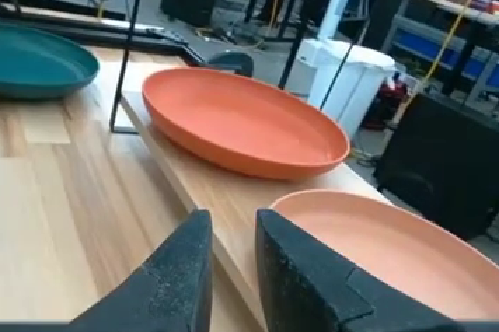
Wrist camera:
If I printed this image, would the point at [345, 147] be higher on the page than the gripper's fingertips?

yes

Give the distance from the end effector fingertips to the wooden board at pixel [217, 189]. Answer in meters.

0.236 m

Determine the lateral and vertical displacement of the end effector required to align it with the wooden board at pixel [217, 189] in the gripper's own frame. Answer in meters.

right: 0.007 m; down: 0.094 m

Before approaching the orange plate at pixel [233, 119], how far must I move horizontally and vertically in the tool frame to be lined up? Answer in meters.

right: 0.029 m; down: 0.082 m

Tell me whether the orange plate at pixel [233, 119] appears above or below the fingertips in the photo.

above

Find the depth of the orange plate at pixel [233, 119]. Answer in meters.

0.472 m

